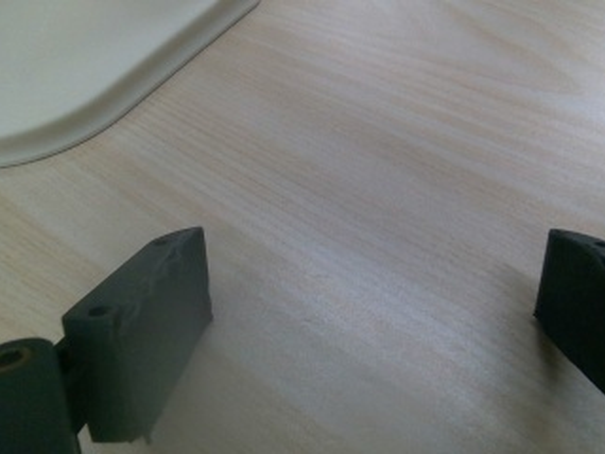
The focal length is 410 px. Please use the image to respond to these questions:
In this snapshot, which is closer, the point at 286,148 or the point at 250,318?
the point at 250,318

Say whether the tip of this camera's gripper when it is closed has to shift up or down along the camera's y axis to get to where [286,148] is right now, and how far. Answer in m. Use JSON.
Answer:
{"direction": "up", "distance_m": 0.031}

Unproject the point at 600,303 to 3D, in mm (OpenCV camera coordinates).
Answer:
(53, 14, 68)

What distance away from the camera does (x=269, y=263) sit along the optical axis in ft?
0.361

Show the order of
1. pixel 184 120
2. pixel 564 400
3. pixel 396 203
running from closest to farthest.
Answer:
pixel 564 400 → pixel 396 203 → pixel 184 120

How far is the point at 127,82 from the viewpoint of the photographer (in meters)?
0.138

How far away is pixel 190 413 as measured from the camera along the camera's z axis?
0.307 feet

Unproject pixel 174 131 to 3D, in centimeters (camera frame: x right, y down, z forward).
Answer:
(-4.0, -3.0, 13.4)

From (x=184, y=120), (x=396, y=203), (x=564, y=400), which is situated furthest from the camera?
(x=184, y=120)

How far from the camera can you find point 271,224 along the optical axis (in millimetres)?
116

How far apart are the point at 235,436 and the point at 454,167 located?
93mm

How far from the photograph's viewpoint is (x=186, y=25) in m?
0.146

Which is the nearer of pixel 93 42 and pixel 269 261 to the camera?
pixel 269 261

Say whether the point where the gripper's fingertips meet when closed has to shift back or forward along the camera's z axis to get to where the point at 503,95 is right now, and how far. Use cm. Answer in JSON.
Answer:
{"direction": "forward", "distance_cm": 2.3}

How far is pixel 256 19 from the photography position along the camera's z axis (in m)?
0.160

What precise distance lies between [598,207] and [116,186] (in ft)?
0.462

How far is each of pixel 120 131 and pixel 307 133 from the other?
0.196ft

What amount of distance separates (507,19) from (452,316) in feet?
0.405

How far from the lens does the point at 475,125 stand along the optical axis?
128 mm

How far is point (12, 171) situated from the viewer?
131 millimetres

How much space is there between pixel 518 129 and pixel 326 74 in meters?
0.067

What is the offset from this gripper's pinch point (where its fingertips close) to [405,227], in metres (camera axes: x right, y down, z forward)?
(0.010, -0.006, 0.001)

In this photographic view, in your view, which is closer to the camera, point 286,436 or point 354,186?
point 286,436

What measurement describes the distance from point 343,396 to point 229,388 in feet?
0.085

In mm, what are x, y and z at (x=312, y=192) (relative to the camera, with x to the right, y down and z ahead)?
(3, -10, 120)

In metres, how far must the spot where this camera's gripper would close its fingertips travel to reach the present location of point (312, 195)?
0.023

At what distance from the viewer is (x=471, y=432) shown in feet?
0.285
